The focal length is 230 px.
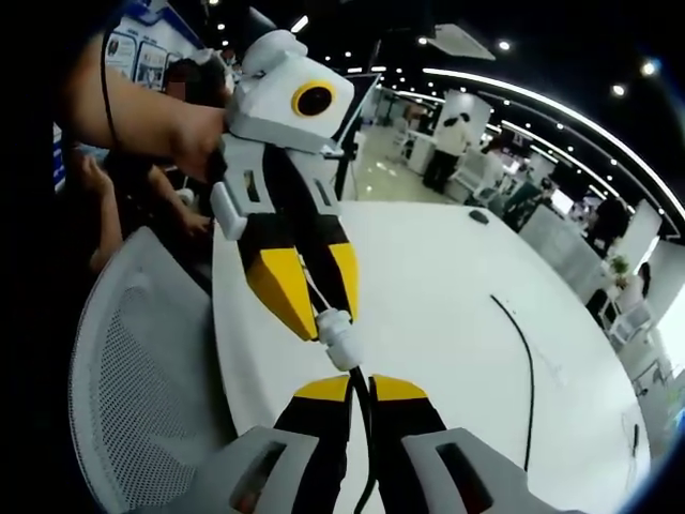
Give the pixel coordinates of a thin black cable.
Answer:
[364,423]

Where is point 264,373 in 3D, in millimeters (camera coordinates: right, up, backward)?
(-113, -137, -254)

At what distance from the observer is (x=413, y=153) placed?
3868 mm

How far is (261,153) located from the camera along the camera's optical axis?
120 millimetres

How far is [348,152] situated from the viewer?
0.649 metres

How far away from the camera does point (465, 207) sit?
93.5cm

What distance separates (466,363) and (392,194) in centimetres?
289.2

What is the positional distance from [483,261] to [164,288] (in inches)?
28.92

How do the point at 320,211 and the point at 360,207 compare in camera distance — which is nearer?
the point at 320,211

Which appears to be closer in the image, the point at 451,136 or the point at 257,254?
the point at 257,254

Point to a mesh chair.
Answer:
(140, 354)

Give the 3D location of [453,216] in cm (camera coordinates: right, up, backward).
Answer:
(38.3, 19.0, -79.2)

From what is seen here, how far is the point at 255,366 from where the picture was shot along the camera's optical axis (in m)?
0.256

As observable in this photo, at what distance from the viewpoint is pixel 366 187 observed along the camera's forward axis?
9.634 feet

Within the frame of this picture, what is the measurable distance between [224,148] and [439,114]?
622.2 cm

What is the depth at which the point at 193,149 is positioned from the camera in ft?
0.383

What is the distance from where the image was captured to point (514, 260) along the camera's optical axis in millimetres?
666

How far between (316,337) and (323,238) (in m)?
0.058

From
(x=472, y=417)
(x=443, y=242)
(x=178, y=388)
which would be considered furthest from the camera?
(x=443, y=242)

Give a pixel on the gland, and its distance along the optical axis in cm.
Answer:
[339, 341], 10.6 cm
